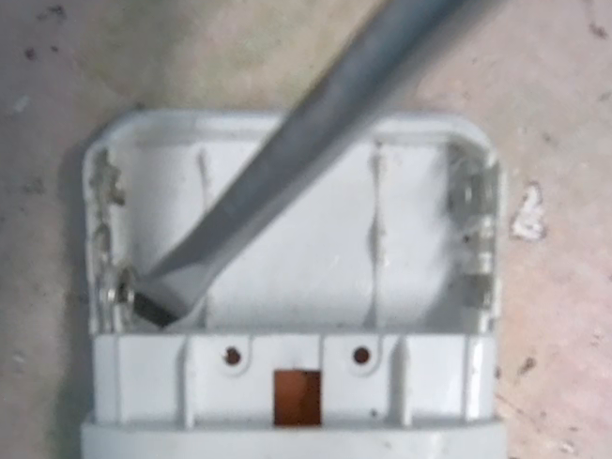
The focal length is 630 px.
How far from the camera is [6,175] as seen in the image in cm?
9.0

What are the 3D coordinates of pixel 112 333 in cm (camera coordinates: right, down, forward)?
(-2.4, 1.2, 7.6)

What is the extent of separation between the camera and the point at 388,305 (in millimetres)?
87

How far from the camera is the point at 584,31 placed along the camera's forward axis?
9.3cm

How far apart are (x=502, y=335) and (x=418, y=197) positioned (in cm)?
2.2

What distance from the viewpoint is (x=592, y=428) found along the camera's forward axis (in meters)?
0.090

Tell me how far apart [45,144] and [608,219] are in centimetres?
7.9

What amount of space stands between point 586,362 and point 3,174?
86mm

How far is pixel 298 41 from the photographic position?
0.301ft

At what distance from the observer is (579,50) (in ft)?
0.305

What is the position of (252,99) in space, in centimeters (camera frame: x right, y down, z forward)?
(-0.8, -1.5, 9.1)

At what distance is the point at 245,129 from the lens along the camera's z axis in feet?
0.283

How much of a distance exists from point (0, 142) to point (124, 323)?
0.030 m

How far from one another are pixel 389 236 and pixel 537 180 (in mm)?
22

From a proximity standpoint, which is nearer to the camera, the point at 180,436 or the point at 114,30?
the point at 180,436

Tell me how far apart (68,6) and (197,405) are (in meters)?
0.053

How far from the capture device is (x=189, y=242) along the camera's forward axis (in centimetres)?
8.3

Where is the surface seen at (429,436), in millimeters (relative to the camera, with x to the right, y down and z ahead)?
(15, 24, 73)

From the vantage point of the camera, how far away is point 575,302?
91 millimetres
